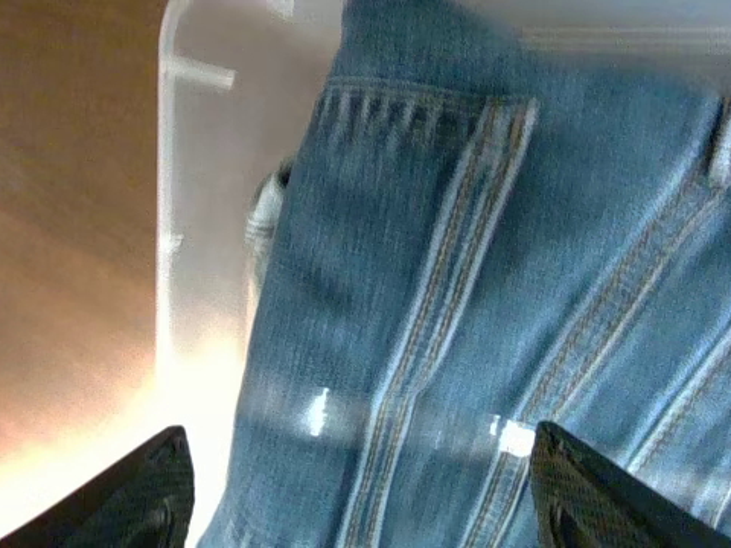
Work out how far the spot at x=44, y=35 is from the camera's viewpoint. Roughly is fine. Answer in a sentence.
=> I'd estimate 37 centimeters.
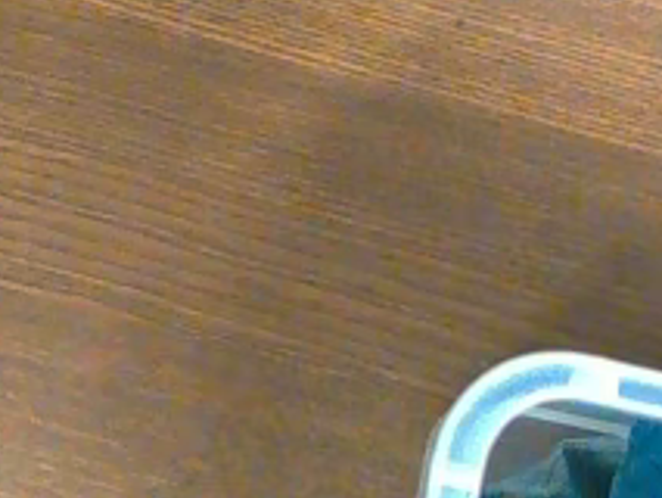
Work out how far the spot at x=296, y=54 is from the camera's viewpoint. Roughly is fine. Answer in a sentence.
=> I'd estimate 37 centimeters.
